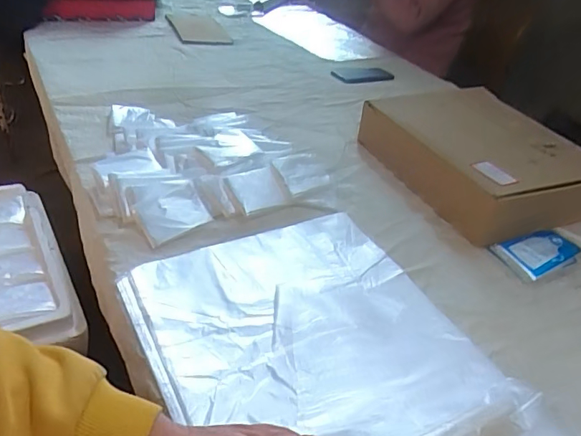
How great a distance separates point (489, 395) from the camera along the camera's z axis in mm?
423

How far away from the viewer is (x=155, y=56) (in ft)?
3.605

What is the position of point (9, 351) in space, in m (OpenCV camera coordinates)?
(-0.194, 0.092, 0.320)

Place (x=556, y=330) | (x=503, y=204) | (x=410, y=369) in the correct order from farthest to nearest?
(x=503, y=204) > (x=556, y=330) > (x=410, y=369)

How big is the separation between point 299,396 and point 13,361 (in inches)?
9.36

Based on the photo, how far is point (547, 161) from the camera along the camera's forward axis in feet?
2.246

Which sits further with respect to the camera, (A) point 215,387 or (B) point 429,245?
(B) point 429,245

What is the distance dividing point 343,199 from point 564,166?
12.09 inches

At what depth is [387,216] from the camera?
667mm

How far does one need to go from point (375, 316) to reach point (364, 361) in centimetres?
6.2

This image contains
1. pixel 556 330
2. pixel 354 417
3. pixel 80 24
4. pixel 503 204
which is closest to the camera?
pixel 354 417

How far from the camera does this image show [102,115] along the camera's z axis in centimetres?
79.9

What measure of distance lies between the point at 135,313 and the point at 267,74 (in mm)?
697

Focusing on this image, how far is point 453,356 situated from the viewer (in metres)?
0.488

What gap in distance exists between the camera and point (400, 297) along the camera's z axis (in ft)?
1.794

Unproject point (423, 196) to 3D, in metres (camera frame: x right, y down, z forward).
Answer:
(0.196, -0.031, 0.706)

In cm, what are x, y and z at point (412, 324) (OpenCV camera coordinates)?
(13.2, 11.5, 51.7)

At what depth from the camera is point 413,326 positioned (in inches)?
20.25

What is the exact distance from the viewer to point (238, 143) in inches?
27.19

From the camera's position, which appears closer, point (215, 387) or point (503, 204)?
point (215, 387)

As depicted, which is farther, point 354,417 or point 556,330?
point 556,330

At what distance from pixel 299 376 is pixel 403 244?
25.1 centimetres

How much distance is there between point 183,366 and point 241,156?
32.3 centimetres
